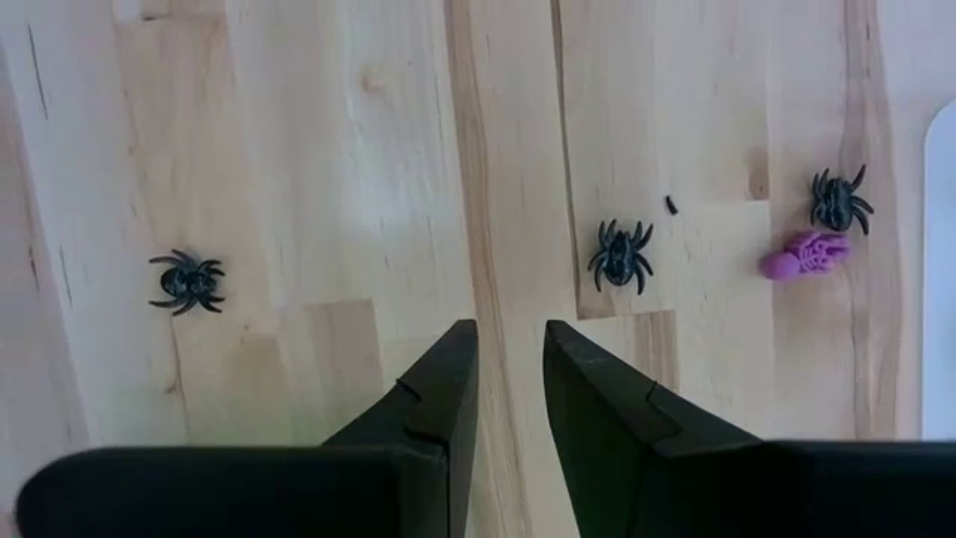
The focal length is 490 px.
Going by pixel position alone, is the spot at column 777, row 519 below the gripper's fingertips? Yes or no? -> yes
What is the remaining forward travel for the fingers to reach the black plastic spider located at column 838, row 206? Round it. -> 4 inches
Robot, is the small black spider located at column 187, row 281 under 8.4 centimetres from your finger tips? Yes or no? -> no
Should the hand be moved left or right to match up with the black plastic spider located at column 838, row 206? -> right
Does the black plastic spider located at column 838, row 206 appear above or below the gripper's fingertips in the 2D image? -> above
